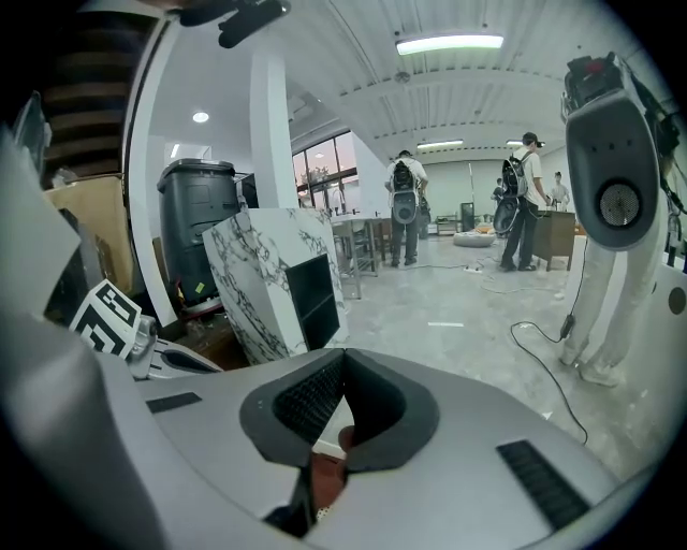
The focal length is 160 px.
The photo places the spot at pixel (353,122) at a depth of 2.6 meters.
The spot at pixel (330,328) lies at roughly 0.8 meters from the camera.
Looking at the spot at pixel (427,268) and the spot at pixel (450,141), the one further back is the spot at pixel (450,141).
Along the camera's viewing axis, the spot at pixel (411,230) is 2.2 meters out.
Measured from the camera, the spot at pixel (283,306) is 0.5 meters away.
